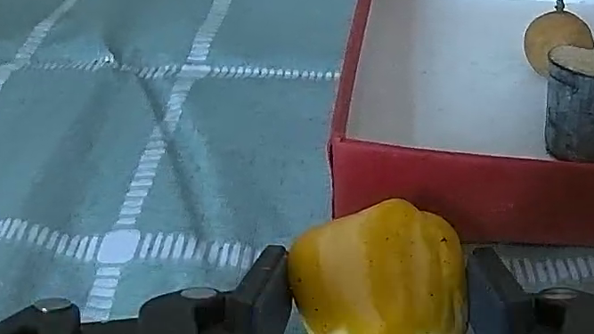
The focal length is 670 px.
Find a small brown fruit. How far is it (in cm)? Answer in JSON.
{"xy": [551, 29], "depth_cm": 26.0}
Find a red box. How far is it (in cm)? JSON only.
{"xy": [437, 114], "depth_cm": 25.2}
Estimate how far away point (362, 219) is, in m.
0.135
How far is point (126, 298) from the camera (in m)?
0.171
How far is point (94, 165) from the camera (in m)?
0.217
